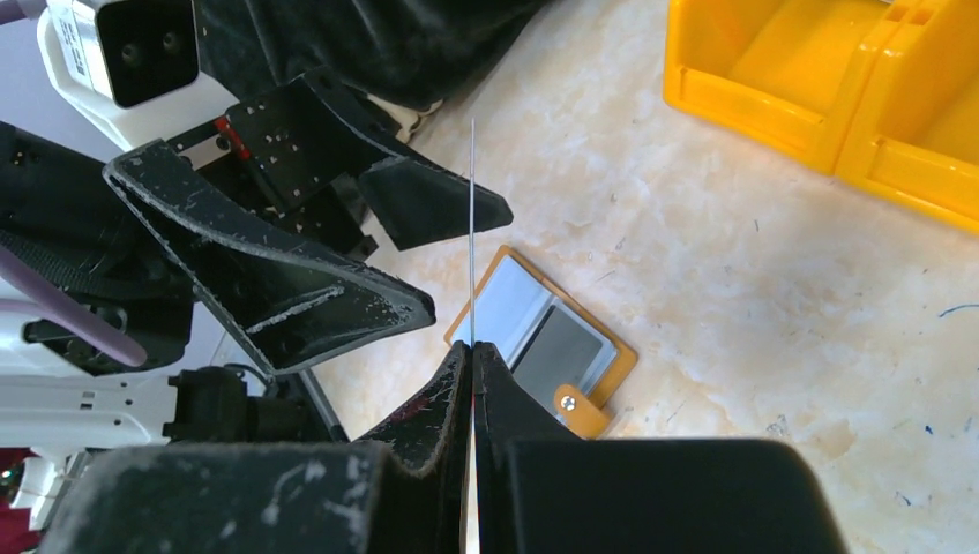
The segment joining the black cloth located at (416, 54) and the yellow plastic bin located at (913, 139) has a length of 14.9 inches.
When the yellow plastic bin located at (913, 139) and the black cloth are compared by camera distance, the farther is the black cloth.
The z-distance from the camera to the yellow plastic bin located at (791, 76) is 12.1 inches.
